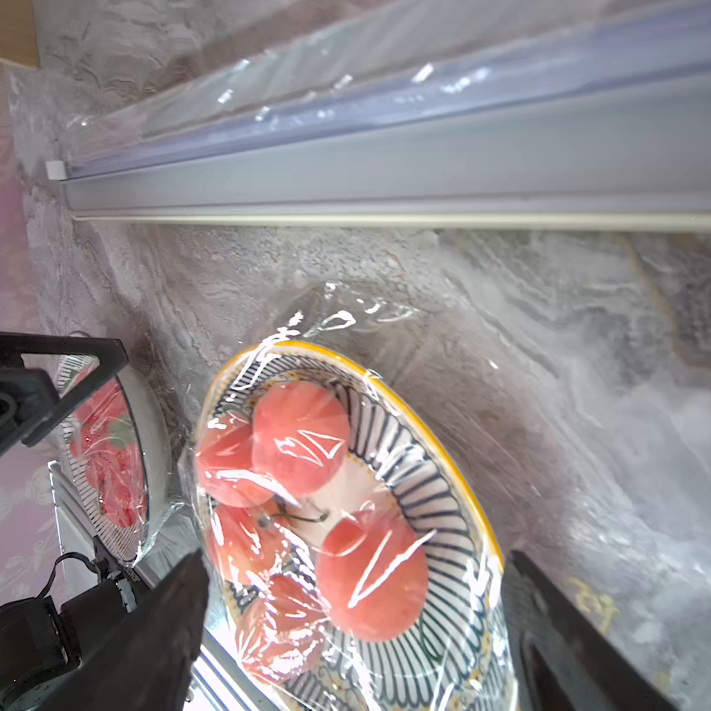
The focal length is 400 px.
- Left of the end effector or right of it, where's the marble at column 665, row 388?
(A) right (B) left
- (A)
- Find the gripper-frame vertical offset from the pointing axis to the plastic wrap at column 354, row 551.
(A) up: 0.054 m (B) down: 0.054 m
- (B)
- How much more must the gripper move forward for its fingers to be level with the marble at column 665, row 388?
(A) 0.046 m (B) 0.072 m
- (A)
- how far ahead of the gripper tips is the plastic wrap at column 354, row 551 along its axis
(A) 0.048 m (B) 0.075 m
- (A)
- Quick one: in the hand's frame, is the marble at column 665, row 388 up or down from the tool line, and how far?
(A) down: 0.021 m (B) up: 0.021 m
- (B)
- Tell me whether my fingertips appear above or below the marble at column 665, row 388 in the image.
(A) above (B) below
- (B)
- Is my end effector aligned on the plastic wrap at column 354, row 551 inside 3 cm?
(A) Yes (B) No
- (B)
